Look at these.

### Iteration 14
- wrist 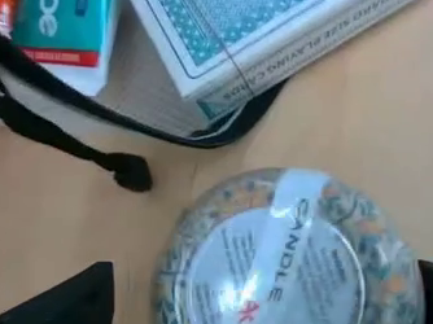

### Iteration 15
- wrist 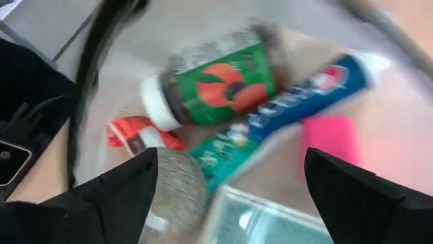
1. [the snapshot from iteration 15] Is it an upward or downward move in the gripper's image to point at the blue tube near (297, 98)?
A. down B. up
B
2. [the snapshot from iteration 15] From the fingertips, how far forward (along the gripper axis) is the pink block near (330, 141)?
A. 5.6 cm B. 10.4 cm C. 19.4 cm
A
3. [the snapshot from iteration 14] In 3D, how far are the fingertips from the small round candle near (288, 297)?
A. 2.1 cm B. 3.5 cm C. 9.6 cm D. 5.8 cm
A
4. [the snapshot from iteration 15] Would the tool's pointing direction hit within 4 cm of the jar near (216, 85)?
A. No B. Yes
B
